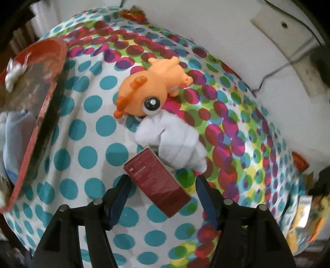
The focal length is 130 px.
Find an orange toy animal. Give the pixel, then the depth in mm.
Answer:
[148, 90], 96 mm

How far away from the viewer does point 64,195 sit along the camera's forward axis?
4.04 inches

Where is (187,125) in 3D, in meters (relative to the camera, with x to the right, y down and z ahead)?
(0.020, -0.014, 0.103)

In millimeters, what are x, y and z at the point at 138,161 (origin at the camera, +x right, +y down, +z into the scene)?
(-20, 16, 104)

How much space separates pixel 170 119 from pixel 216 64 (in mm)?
178

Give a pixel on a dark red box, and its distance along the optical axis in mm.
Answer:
[156,181], 102 mm

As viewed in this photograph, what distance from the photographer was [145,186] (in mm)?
101

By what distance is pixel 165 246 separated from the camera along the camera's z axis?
11.3 centimetres

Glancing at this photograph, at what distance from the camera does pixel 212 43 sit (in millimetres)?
173

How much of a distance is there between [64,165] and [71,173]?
0.012 metres

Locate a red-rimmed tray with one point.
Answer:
(51, 86)

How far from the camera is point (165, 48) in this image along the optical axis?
0.573ft

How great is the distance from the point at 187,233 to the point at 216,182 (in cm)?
7.4

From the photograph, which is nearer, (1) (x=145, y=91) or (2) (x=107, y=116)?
(1) (x=145, y=91)

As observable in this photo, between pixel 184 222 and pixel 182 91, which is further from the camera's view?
pixel 182 91

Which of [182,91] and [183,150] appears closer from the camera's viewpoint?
[183,150]

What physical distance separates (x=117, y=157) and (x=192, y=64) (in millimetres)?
181

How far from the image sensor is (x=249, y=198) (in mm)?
148

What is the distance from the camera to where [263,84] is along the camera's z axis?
16.8 centimetres

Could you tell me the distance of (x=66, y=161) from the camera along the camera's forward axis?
110mm
